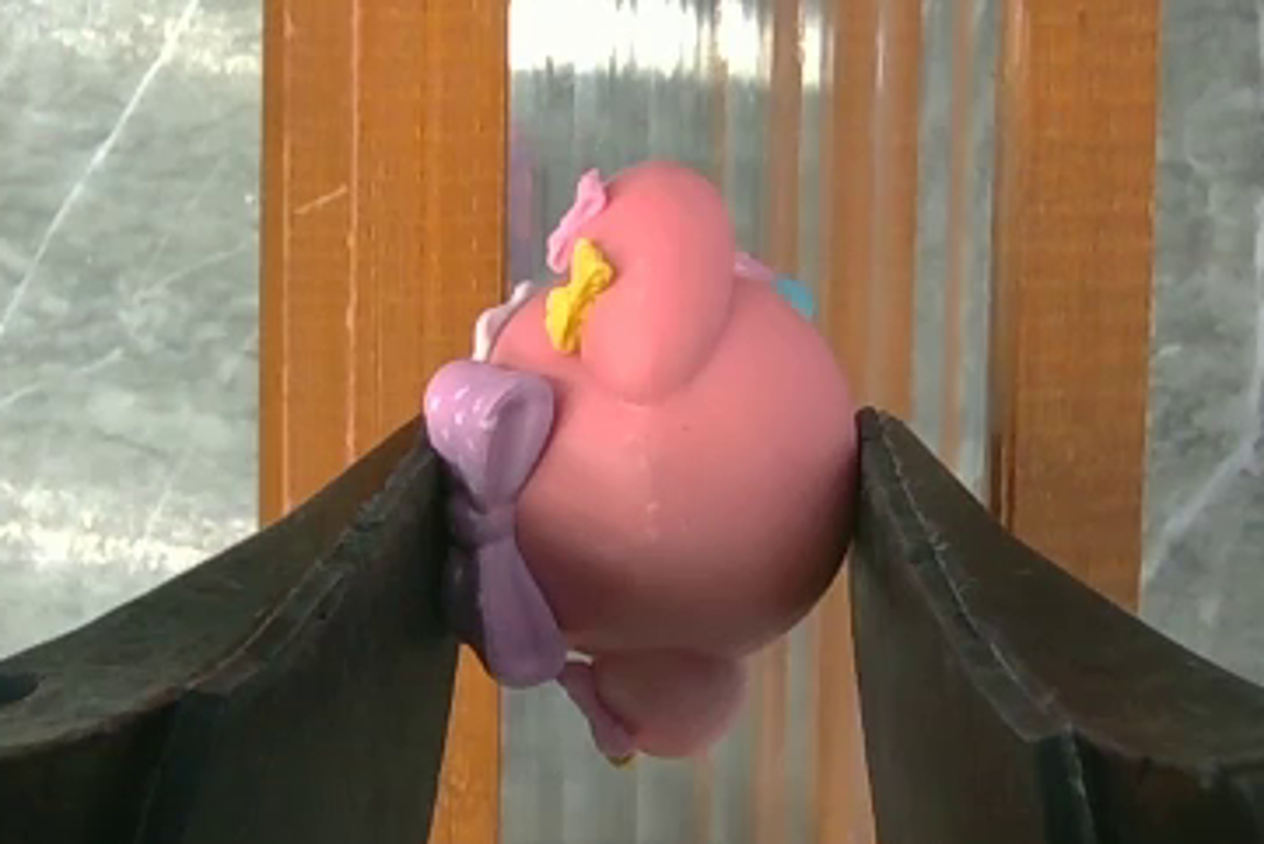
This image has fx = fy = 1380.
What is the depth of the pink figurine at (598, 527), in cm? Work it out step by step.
Real span ≈ 4.8 cm
Endpoints: (490, 670), (784, 282)
Span in the image = sqrt((784 - 490)^2 + (670 - 282)^2) = 487 px
Depth = focal length * real span / span in the image = 1380 * 4.8 / 487 = 13.6 cm
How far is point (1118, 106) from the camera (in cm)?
17.9
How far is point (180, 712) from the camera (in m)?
0.070
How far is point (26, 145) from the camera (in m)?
0.455
